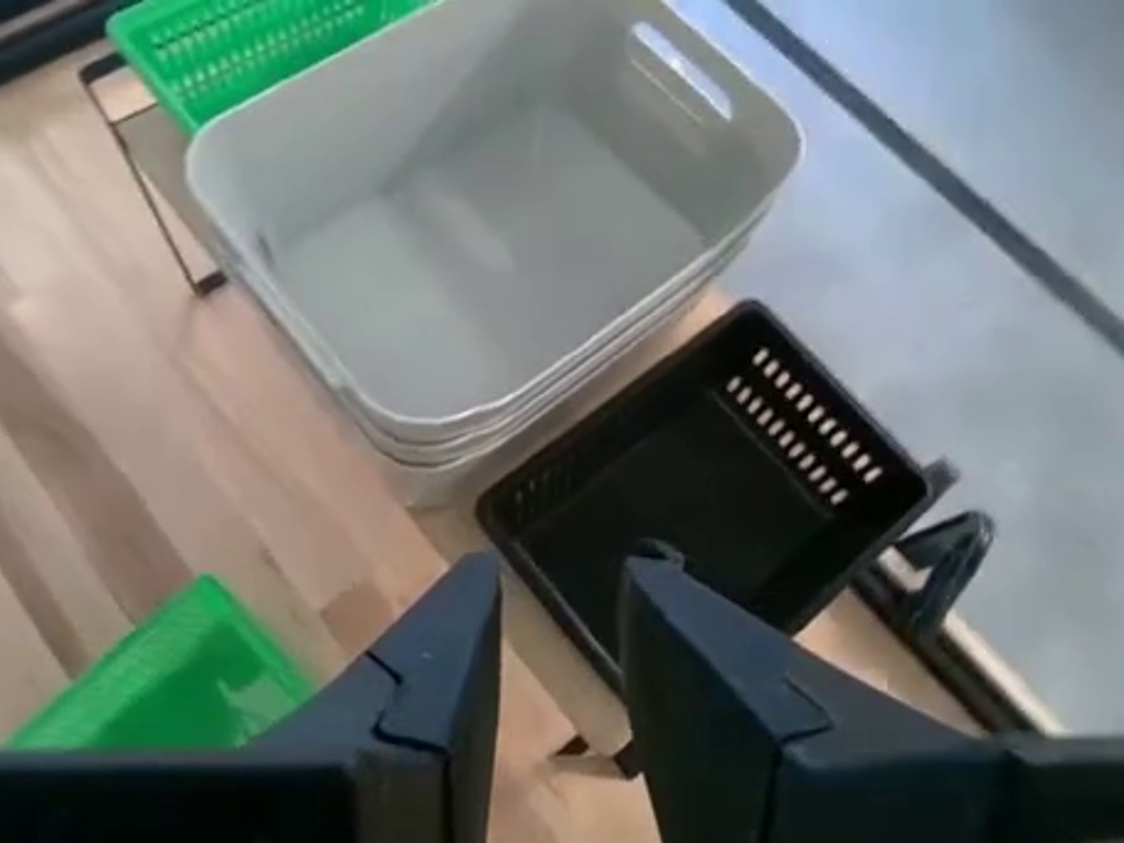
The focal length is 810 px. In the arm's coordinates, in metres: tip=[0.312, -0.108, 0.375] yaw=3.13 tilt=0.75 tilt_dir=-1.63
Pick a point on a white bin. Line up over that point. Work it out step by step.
White bin: pixel (486, 186)
Spot straight below the gripper: (470, 734)
Gap right in the image ≈ -0.002 m
Gap up in the image ≈ 0.231 m
Image right, in the arm's axes = (cos(yaw), sin(yaw)) = (cos(3.13), sin(3.13)) = (-1.000, 0.012)
Image up, in the arm's axes = (-sin(yaw), cos(yaw)) = (-0.012, -1.000)
Move = gap right × image right + gap up × image up = -0.002 × (-1.000, 0.012) + 0.231 × (-0.012, -1.000) = (-0.001, -0.231) m
New position = tip + move = (0.312, -0.108) + (-0.001, -0.231) = (0.311, -0.339) m
Length of the move = √((-0.001)² + (-0.231)²) = 0.231 m
Already lined up (within 0.02 m)? 0.231 ≥ 0.02, so no
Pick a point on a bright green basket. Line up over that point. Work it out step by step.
Bright green basket: pixel (213, 50)
Spot straight below the gripper: (470, 734)
Gap right in the image ≈ -0.143 m
Gap up in the image ≈ 0.317 m
Image right, in the arm's axes = (cos(yaw), sin(yaw)) = (cos(3.13), sin(3.13)) = (-1.000, 0.012)
Image up, in the arm's axes = (-sin(yaw), cos(yaw)) = (-0.012, -1.000)
Move = gap right × image right + gap up × image up = -0.143 × (-1.000, 0.012) + 0.317 × (-0.012, -1.000) = (0.139, -0.319) m
New position = tip + move = (0.312, -0.108) + (0.139, -0.319) = (0.451, -0.427) m
Length of the move = √(0.139² + (-0.319)²) = 0.348 m
Already lined up (within 0.02 m)? 0.348 ≥ 0.02, so no
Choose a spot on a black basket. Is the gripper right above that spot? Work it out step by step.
Black basket: pixel (733, 467)
Spot straight below the gripper: (470, 734)
Gap right in the image ≈ 0.115 m
Gap up in the image ≈ 0.109 m
Image right, in the arm's axes = (cos(yaw), sin(yaw)) = (cos(3.13), sin(3.13)) = (-1.000, 0.012)
Image up, in the arm's axes = (-sin(yaw), cos(yaw)) = (-0.012, -1.000)
Move = gap right × image right + gap up × image up = 0.115 × (-1.000, 0.012) + 0.109 × (-0.012, -1.000) = (-0.116, -0.108) m
New position = tip + move = (0.312, -0.108) + (-0.116, -0.108) = (0.196, -0.216) m
Length of the move = √((-0.116)² + (-0.108)²) = 0.158 m
Lined up (within 0.02 m)? 0.158 ≥ 0.02, so no
